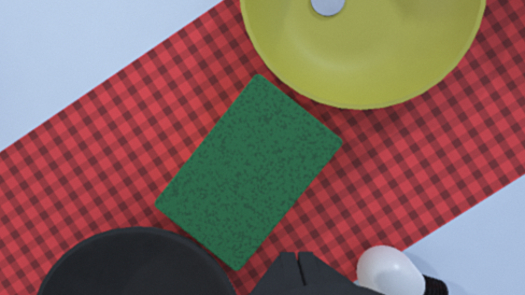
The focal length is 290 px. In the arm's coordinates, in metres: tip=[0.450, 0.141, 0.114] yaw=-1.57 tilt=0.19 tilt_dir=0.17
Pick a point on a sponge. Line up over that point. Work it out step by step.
Sponge: pixel (247, 172)
Going straight down, the gripper lands at: (280, 204)
Gap right in the image ≈ -0.023 m
Gap up in the image ≈ 0.031 m
Image right, in the arm's axes = (cos(yaw), sin(yaw)) = (cos(-1.57), sin(-1.57)) = (0.001, -1.000)
Image up, in the arm's axes = (-sin(yaw), cos(yaw)) = (1.000, 0.001)
Move = gap right × image right + gap up × image up = -0.023 × (0.001, -1.000) + 0.031 × (1.000, 0.001) = (0.031, 0.023) m
New position = tip + move = (0.450, 0.141) + (0.031, 0.023) = (0.481, 0.164) m
Distance to move = √(0.031² + 0.023²) = 0.039 m
Lined up already (within 0.02 m)? 0.039 ≥ 0.02, so no
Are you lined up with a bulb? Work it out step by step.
Bulb: pixel (398, 277)
Going straight down, the gripper lands at: (280, 204)
Gap right in the image ≈ 0.071 m
Gap up in the image ≈ -0.037 m
Image right, in the arm's axes = (cos(yaw), sin(yaw)) = (cos(-1.57), sin(-1.57)) = (0.001, -1.000)
Image up, in the arm's axes = (-sin(yaw), cos(yaw)) = (1.000, 0.001)
Move = gap right × image right + gap up × image up = 0.071 × (0.001, -1.000) + (-0.037) × (1.000, 0.001) = (-0.037, -0.071) m
New position = tip + move = (0.450, 0.141) + (-0.037, -0.071) = (0.413, 0.070) m
Distance to move = √((-0.037)² + (-0.071)²) = 0.080 m
Lined up (within 0.02 m)? 0.080 ≥ 0.02, so no
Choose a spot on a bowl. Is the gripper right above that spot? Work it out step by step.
Bowl: pixel (136, 282)
Going straight down, the gripper lands at: (280, 204)
Gap right in the image ≈ -0.112 m
Gap up in the image ≈ -0.057 m
Image right, in the arm's axes = (cos(yaw), sin(yaw)) = (cos(-1.57), sin(-1.57)) = (0.001, -1.000)
Image up, in the arm's axes = (-sin(yaw), cos(yaw)) = (1.000, 0.001)
Move = gap right × image right + gap up × image up = -0.112 × (0.001, -1.000) + (-0.057) × (1.000, 0.001) = (-0.057, 0.112) m
New position = tip + move = (0.450, 0.141) + (-0.057, 0.112) = (0.393, 0.253) m
Distance to move = √((-0.057)² + 0.112²) = 0.126 m
Lined up (within 0.02 m)? 0.126 ≥ 0.02, so no
